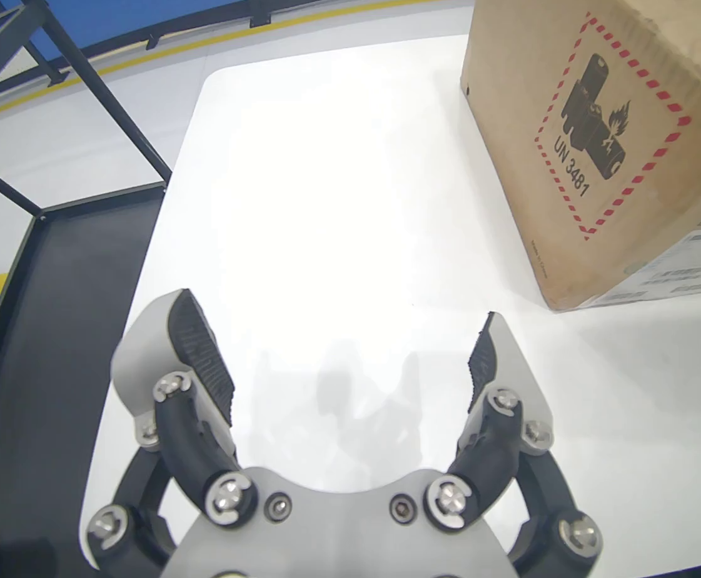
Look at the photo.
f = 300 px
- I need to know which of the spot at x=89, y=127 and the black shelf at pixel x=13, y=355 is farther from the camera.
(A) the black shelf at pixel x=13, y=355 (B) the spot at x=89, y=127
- (B) the spot at x=89, y=127
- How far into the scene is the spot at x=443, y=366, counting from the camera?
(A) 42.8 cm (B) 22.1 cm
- (B) 22.1 cm
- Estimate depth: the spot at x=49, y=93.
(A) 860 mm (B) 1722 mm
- (B) 1722 mm
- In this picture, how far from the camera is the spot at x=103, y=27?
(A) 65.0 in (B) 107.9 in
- (A) 65.0 in
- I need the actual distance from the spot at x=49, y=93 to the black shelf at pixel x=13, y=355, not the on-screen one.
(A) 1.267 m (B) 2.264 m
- (B) 2.264 m
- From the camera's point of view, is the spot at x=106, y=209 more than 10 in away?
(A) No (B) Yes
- (B) Yes
